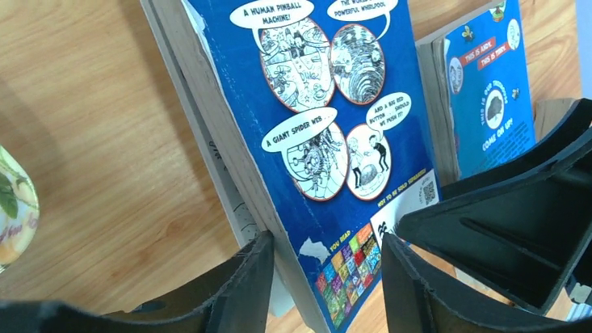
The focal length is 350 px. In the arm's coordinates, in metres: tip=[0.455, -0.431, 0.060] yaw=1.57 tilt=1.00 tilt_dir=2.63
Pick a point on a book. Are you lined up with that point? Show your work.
Book: at (300, 69)
Going straight down, the gripper lands at: (323, 237)
Error right in the image ≈ -0.010 m
Error up in the image ≈ 0.070 m
Image right, in the arm's axes = (cos(yaw), sin(yaw)) = (cos(1.57), sin(1.57)) = (0.001, 1.000)
Image up, in the arm's axes = (-sin(yaw), cos(yaw)) = (-1.000, 0.001)
Move = error right × image right + error up × image up = -0.010 × (0.001, 1.000) + 0.070 × (-1.000, 0.001) = (-0.070, -0.010) m
Goal = tip + move = (0.455, -0.431) + (-0.070, -0.010) = (0.385, -0.441) m
Length of the move = √((-0.070)² + (-0.010)²) = 0.071 m
Lined up (within 0.02 m)? 0.071 ≥ 0.02, so no
